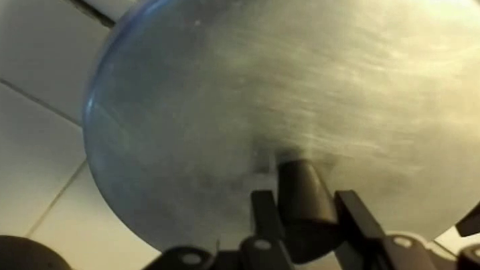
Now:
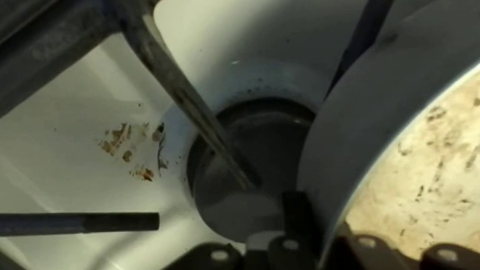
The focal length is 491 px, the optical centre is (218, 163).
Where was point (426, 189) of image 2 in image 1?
out of view
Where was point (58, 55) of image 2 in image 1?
out of view
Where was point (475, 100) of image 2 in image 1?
out of view
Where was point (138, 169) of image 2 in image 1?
out of view
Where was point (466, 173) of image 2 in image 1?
out of view
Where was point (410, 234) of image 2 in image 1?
out of view
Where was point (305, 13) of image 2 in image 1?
out of view
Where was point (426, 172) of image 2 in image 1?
out of view
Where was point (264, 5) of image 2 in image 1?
out of view
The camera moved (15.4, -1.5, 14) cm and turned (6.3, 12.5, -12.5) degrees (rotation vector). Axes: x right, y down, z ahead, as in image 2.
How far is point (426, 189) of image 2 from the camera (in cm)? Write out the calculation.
In image 1: out of view, so can't triangulate
Estimated depth ≈ 18.9 cm
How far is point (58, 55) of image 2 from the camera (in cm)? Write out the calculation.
In image 1: out of view, so can't triangulate
Estimated depth ≈ 16.4 cm
